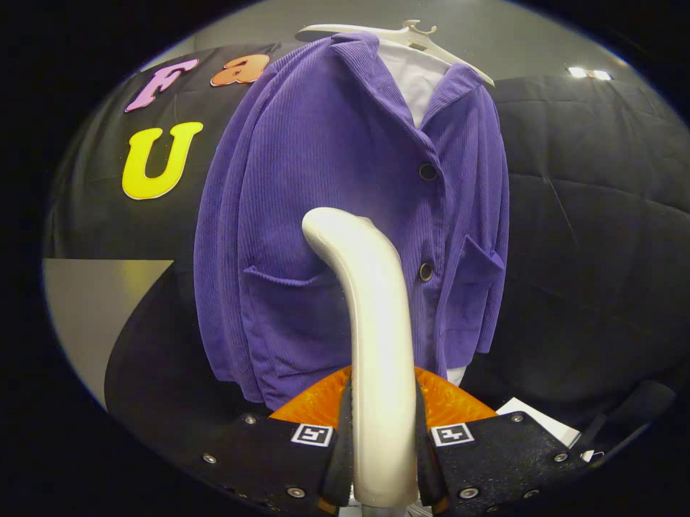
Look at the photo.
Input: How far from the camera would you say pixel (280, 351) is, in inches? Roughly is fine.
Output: Around 9 inches
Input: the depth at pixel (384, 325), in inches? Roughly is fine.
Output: Around 4 inches
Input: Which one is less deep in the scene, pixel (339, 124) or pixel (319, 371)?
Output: Pixel (339, 124)
